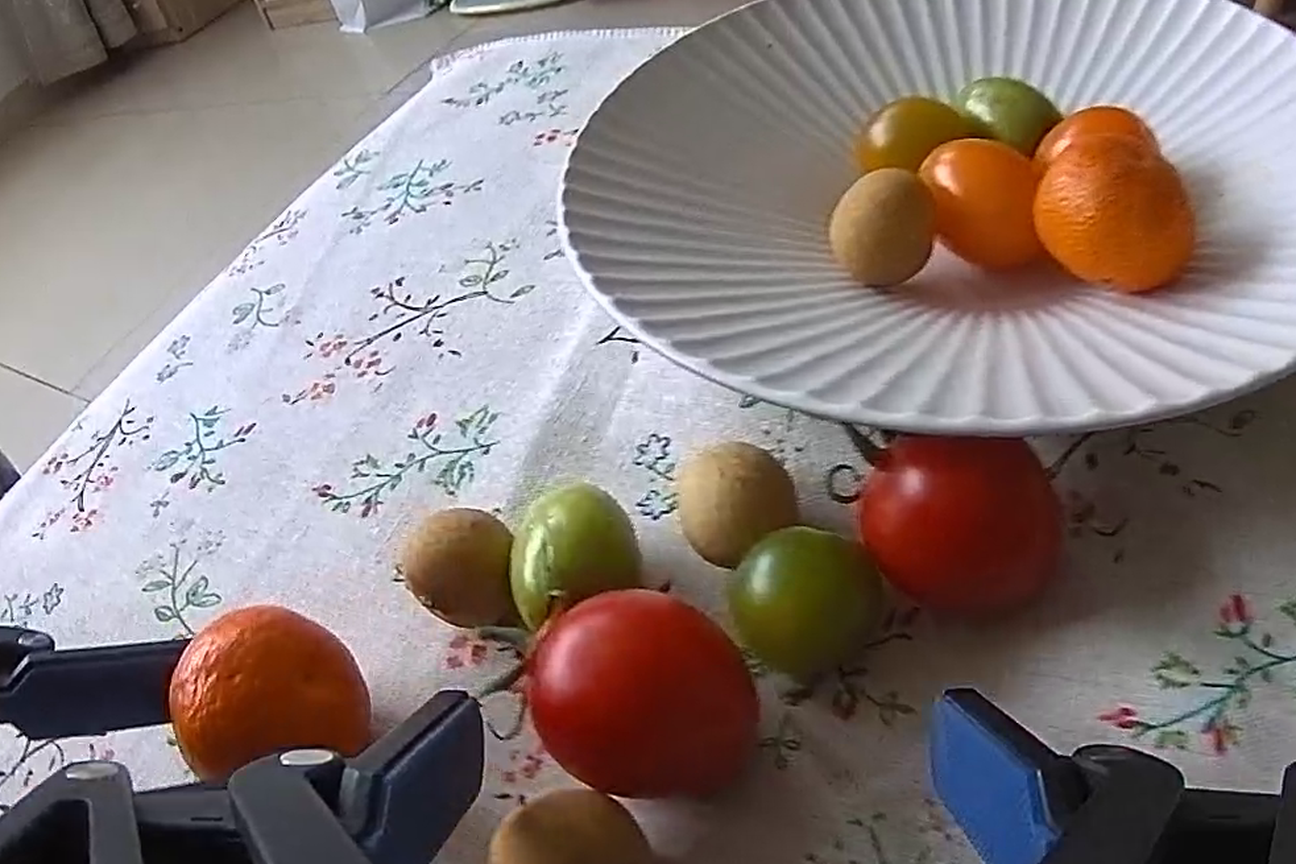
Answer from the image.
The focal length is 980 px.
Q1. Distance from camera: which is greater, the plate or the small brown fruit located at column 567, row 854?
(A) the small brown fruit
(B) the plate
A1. B

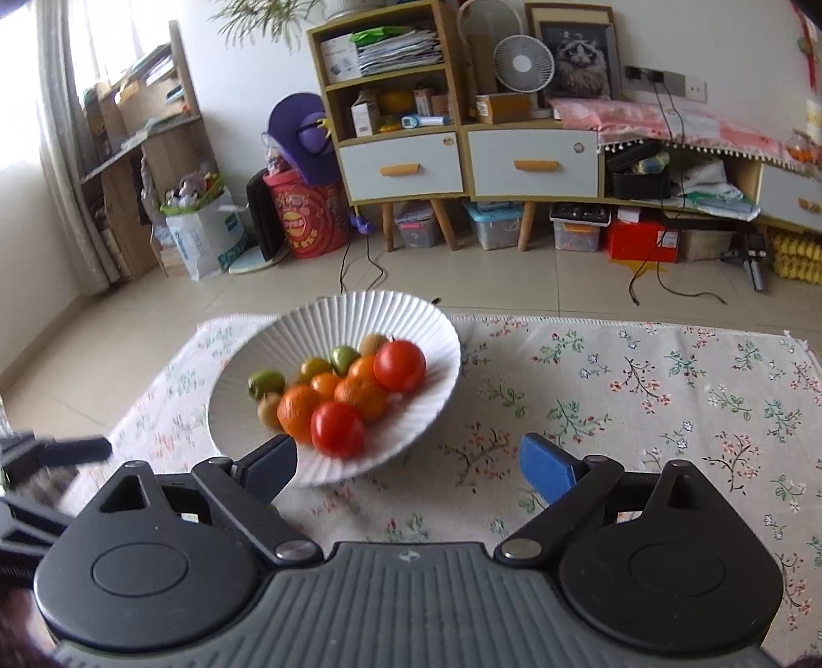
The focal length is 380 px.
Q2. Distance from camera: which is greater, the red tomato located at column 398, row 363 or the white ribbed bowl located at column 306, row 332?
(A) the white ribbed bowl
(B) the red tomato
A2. A

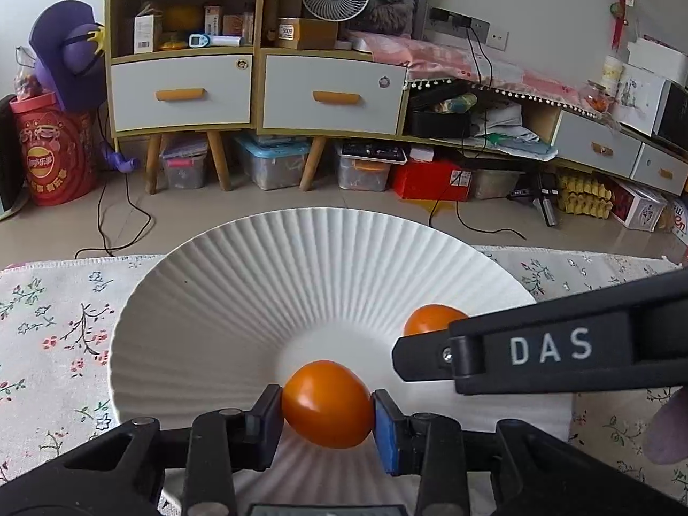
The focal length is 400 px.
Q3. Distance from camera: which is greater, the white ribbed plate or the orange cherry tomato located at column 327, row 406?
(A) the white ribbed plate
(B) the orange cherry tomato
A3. A

